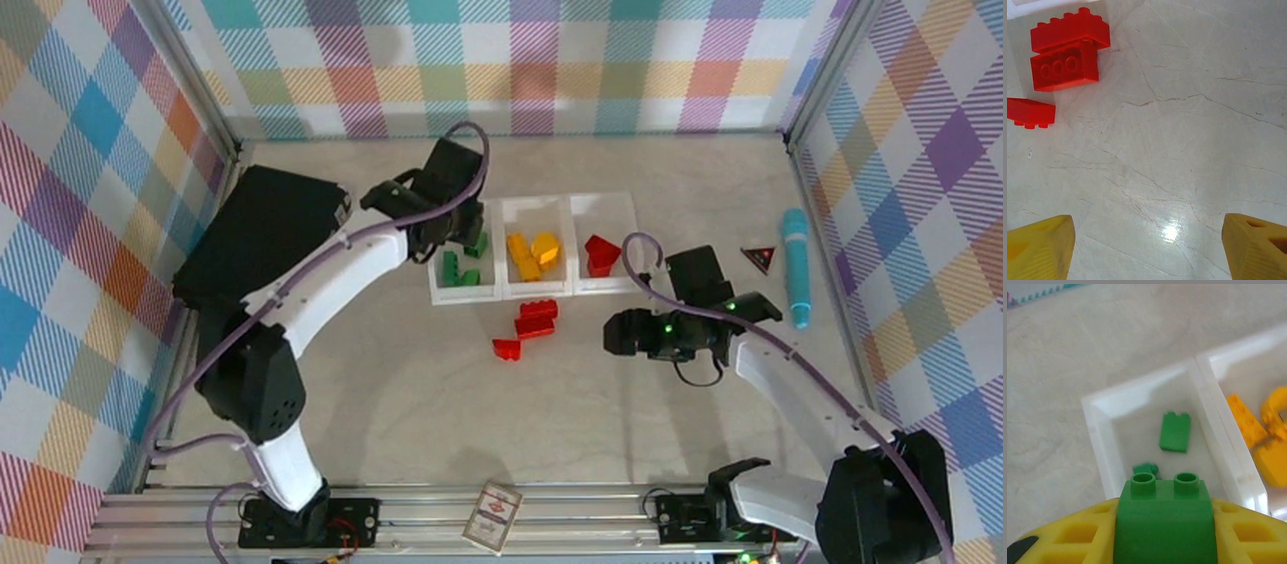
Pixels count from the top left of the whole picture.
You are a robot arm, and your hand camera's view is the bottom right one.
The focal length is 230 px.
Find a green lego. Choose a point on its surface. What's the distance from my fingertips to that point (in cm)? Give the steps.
Where the fingertips would meet: at (1164, 511), depth ≈ 9.3 cm
Green lego: at (1165, 514), depth ≈ 7.4 cm
Ahead = object depth - fingertip depth = 7.4 - 9.3 = -1.9 cm
Right of the fingertips ≈ 0.0 cm
Down from the fingertips ≈ -0.6 cm
Distance = √(ahead² + right² + down²) = √((-1.9)² + 0.0² + (-0.6)²) = 2.0 cm
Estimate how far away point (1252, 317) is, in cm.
31.6
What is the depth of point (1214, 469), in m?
0.269
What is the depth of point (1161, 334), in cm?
32.4
